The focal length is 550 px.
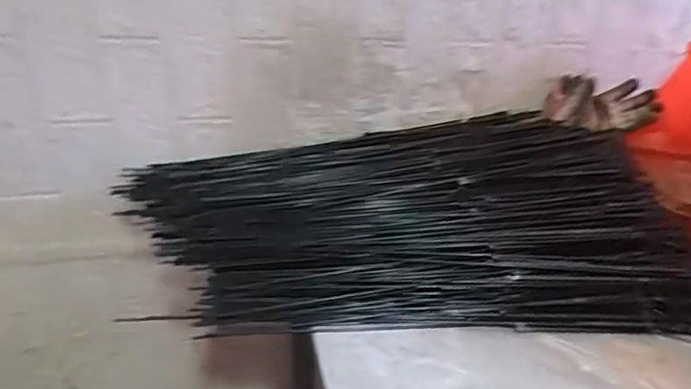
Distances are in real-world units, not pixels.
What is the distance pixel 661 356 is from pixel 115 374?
80.2 centimetres

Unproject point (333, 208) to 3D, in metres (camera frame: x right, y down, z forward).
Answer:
(-0.013, 0.017, 0.639)

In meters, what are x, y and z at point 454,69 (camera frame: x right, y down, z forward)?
(0.155, -0.175, 0.783)

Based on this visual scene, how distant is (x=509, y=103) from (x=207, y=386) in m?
0.690

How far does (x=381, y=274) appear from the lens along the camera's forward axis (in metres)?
0.570

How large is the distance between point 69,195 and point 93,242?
0.257ft

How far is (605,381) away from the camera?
18.43 inches

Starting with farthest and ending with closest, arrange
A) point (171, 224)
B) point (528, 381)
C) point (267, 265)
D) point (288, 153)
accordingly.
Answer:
point (288, 153), point (171, 224), point (267, 265), point (528, 381)

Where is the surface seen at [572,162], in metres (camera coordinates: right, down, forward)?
(0.286, -0.040, 0.673)

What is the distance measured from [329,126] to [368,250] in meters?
0.254

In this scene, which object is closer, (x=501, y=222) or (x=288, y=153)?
(x=501, y=222)

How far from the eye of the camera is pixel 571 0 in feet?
2.462

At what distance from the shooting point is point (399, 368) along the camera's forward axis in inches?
19.00

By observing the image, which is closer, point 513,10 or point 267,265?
point 267,265

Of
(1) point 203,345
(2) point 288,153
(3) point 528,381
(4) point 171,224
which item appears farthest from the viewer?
(1) point 203,345

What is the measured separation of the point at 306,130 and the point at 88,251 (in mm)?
350

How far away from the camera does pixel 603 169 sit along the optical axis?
26.32 inches

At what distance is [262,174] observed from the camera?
679 millimetres

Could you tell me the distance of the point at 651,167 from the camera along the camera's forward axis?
685mm

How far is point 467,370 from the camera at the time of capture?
0.478m

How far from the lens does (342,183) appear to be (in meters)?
0.668

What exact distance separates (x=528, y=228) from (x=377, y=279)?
0.606 ft

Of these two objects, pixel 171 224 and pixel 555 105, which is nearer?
pixel 171 224
